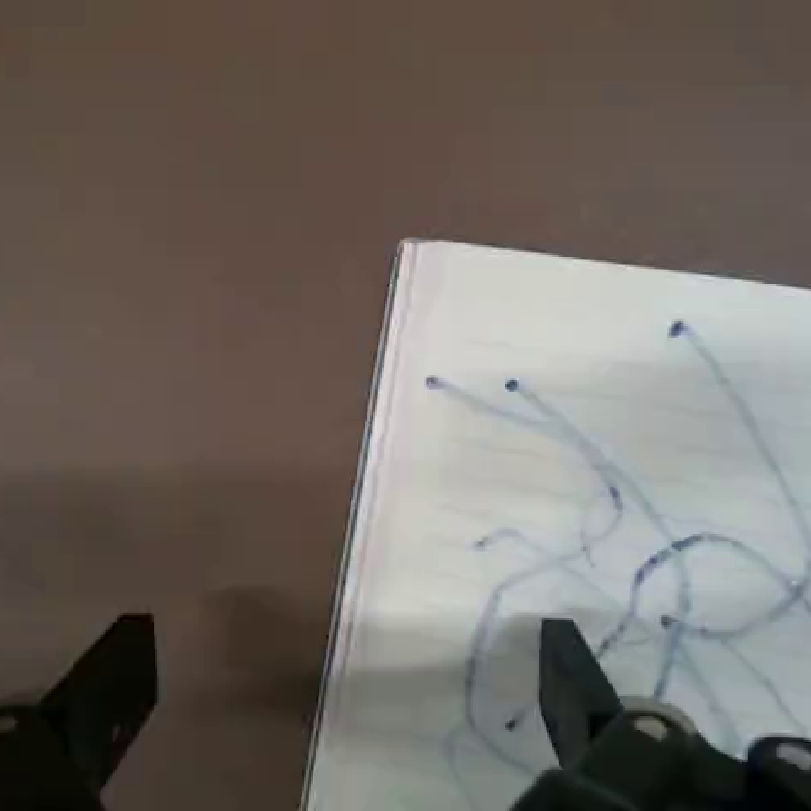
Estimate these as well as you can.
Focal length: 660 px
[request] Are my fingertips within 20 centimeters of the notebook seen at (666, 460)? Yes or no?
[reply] Yes.
